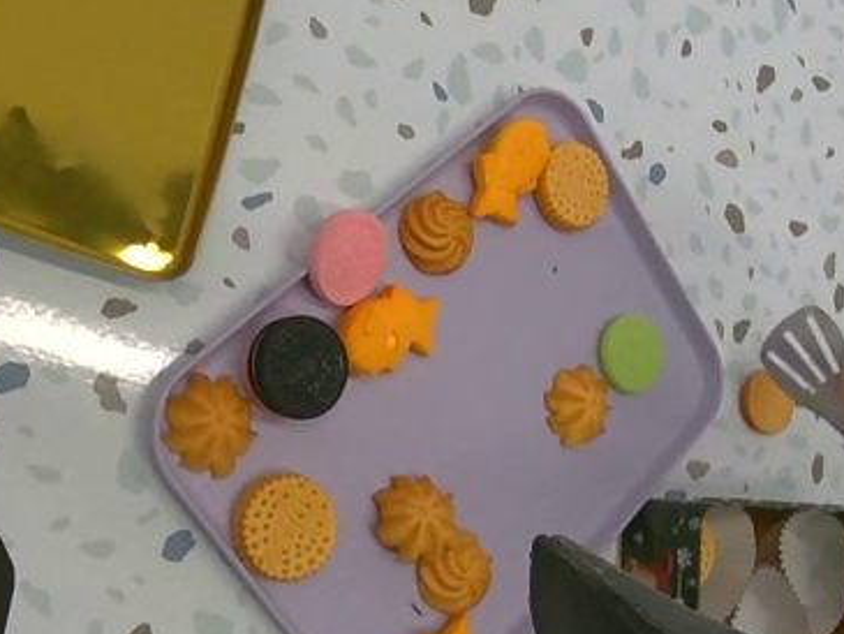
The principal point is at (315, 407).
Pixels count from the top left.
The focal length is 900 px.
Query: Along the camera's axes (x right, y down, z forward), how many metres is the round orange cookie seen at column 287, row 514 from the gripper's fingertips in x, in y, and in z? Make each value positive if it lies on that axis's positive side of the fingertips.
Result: [-0.004, 0.023, 0.249]
